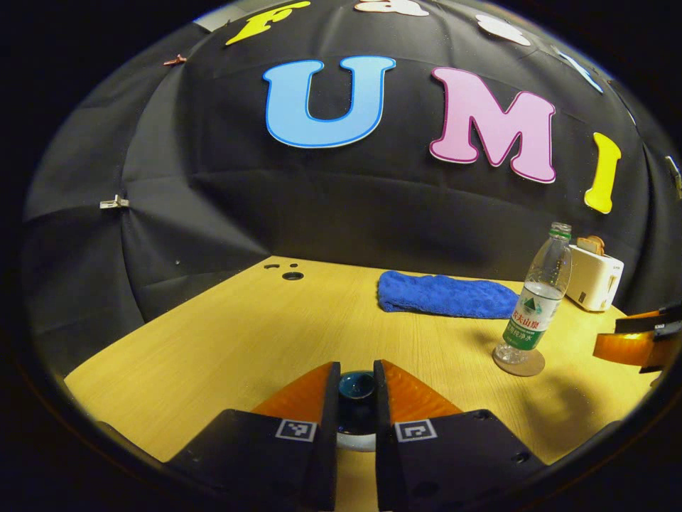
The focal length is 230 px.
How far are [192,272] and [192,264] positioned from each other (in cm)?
3.5

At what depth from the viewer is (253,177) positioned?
54.2 cm

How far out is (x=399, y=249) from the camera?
1.840ft

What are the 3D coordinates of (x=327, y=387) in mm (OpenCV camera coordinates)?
(-9, 83, 106)

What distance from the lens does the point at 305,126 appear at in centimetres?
44.4

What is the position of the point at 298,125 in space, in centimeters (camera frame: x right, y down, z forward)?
(-10.4, -35.0, 44.5)

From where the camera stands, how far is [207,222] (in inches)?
24.04

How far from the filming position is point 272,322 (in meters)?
0.358

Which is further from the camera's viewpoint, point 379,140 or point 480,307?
point 379,140

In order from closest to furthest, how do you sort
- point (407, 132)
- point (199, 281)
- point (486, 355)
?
point (486, 355)
point (407, 132)
point (199, 281)

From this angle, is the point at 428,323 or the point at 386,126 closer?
the point at 428,323

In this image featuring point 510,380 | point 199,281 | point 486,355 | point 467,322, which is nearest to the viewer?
point 510,380

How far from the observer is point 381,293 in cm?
45.0

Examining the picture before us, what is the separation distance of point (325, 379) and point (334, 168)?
49.1 cm

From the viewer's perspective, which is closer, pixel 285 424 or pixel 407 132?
pixel 285 424

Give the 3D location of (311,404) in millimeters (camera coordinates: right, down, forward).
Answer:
(-16, 82, 87)

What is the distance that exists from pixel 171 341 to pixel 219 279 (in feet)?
1.515

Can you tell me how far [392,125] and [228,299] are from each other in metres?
0.555

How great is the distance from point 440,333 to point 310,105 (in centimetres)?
60.7

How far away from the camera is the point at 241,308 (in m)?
0.393

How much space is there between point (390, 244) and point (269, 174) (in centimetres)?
37.5

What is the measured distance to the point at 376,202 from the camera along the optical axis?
51.2 cm

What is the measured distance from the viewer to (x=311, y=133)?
45.0 cm
